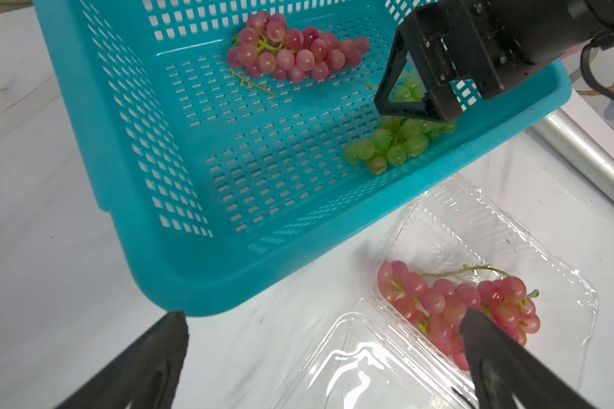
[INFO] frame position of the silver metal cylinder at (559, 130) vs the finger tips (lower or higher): higher
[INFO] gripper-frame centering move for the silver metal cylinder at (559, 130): right by 276 millimeters, then down by 27 millimeters
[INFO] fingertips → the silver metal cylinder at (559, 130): 377 millimeters
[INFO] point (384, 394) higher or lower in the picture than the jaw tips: lower
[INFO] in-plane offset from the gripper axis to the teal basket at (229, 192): left by 82 millimeters, then down by 39 millimeters
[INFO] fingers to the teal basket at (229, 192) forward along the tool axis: 145 millimeters
